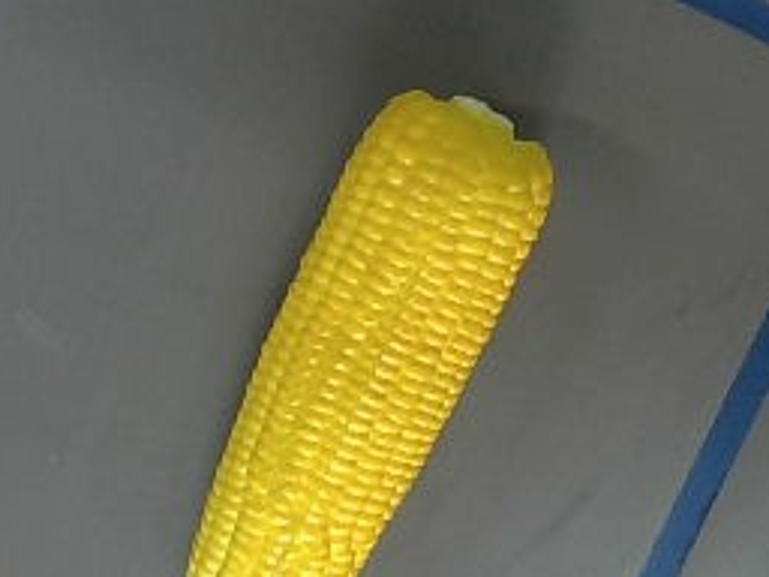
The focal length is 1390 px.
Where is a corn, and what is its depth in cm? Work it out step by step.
Location: (437, 205)
Edge pixels: (251, 383), (422, 463)
Apparent span = sqrt((422 - 251)**2 + (463 - 383)**2) = 189 px
Real span ~ 4.8 cm
Depth = focal length * real span / apparent span = 1390 * 4.8 / 189 = 35.3 cm
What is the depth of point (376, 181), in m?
0.336
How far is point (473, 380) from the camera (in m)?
0.382
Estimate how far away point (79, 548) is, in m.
0.388
